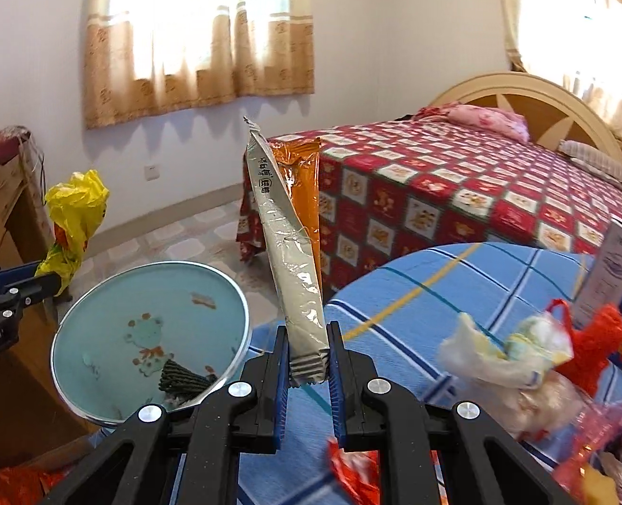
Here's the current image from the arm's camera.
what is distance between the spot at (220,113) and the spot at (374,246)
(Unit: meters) about 1.42 m
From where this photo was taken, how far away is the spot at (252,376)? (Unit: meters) about 0.08 m
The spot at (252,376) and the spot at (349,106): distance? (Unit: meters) about 2.70 m
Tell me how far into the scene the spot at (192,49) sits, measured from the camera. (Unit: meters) about 1.23 m
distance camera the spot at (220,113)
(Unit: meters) about 1.64 m
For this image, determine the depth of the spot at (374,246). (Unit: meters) about 0.76 m
